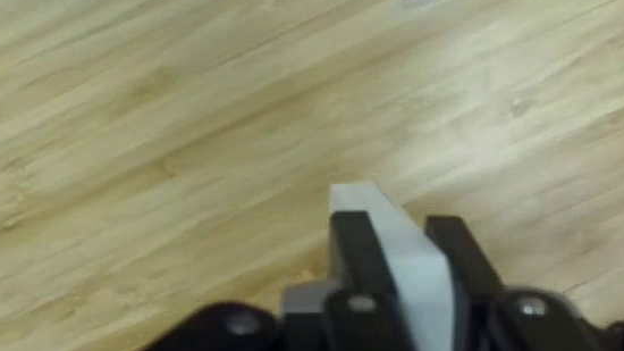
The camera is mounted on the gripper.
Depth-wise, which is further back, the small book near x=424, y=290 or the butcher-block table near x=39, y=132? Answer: the butcher-block table
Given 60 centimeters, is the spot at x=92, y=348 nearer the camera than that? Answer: yes
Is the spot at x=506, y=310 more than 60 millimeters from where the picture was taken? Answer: yes
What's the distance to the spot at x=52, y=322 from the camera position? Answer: 269 millimeters
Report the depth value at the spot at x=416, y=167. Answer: 265 millimeters
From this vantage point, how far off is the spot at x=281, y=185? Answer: 265 millimeters
